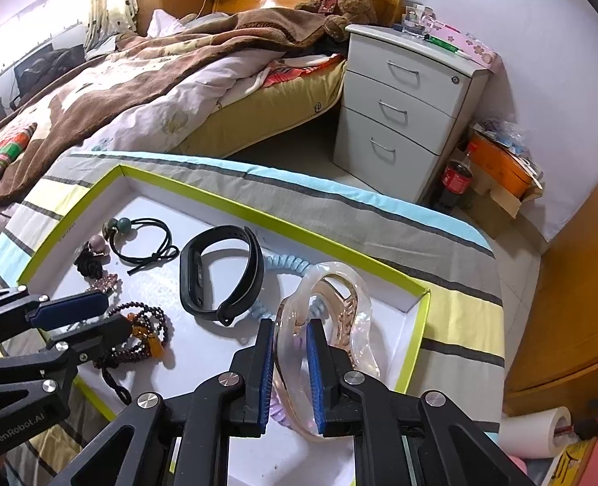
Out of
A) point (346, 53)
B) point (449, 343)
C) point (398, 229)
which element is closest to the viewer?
point (449, 343)

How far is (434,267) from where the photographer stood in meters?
0.191

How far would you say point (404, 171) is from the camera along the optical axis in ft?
2.730

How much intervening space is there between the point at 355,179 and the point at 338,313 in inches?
37.11

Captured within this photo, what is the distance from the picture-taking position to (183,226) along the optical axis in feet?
0.652

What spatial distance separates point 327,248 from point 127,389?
0.158 meters

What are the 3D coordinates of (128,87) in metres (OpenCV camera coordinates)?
(-0.500, -0.480, 0.568)

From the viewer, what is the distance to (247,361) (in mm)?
88

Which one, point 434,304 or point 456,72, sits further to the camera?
point 456,72

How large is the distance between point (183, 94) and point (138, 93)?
0.662 feet

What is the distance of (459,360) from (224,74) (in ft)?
2.348

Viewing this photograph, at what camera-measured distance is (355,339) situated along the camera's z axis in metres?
0.118

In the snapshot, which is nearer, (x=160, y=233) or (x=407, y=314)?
(x=407, y=314)

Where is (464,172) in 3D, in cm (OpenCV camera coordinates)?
(57.1, -25.0, 76.2)

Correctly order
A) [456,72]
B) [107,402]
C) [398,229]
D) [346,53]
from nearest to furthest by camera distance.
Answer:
[107,402]
[398,229]
[456,72]
[346,53]

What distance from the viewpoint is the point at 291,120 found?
0.773 metres

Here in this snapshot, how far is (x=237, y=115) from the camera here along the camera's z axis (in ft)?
2.098

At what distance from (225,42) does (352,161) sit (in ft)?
2.072

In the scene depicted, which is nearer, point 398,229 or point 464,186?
point 398,229

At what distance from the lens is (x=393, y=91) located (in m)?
0.670

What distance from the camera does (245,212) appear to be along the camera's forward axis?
17.4 cm

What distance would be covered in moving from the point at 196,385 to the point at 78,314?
8.9 centimetres

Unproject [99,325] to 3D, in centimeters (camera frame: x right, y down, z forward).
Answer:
(-10.6, 4.2, 10.6)
